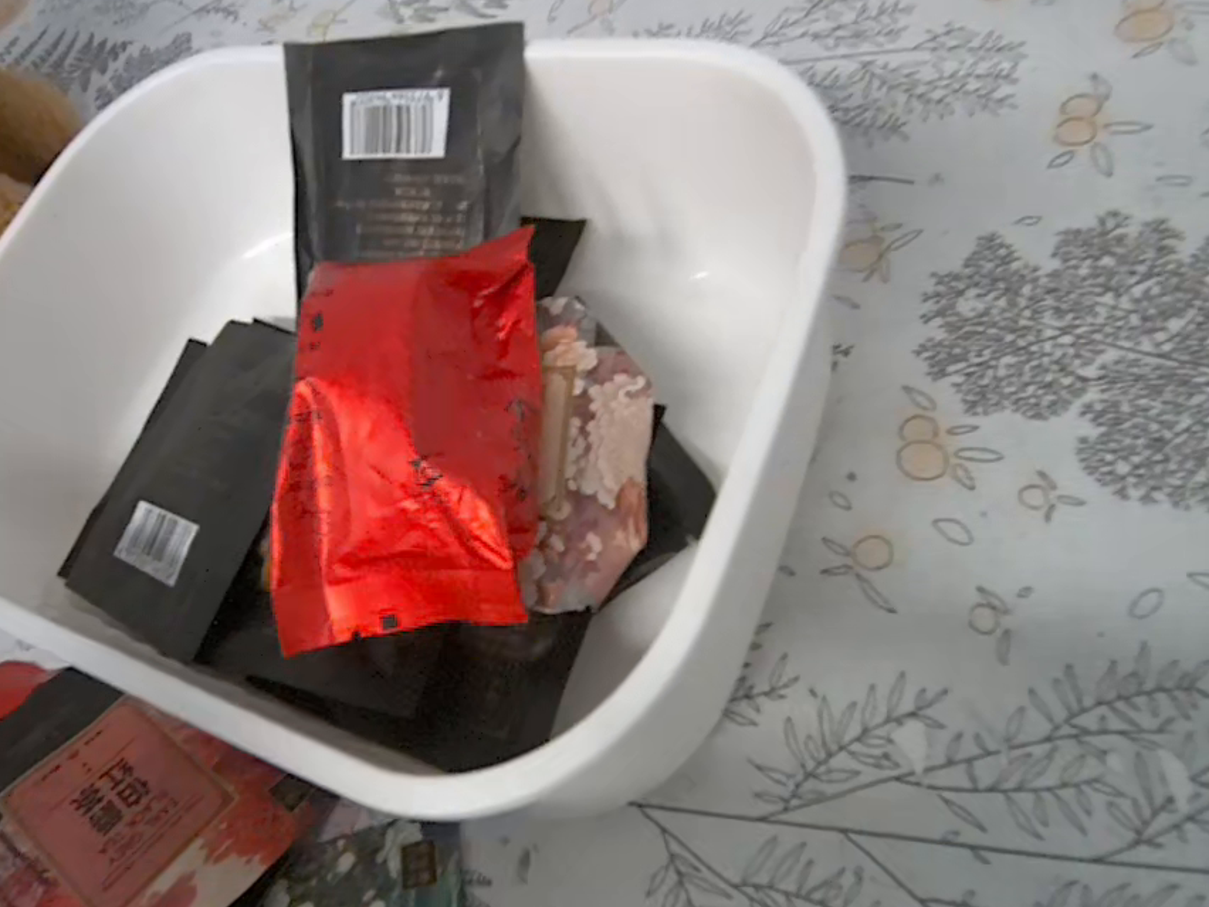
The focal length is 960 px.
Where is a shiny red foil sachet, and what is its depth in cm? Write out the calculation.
Pixel: (412, 435)
Endpoints: (285, 439), (535, 445)
Apparent size = √((535 − 285)² + (445 − 439)²) = 250 px
Physical size ≈ 5.2 cm
Depth = focal length × physical size ÷ apparent size = 960 × 5.2 ÷ 250 = 20.0 cm
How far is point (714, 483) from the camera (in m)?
0.232
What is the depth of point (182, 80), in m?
0.290
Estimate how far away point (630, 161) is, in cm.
24.2
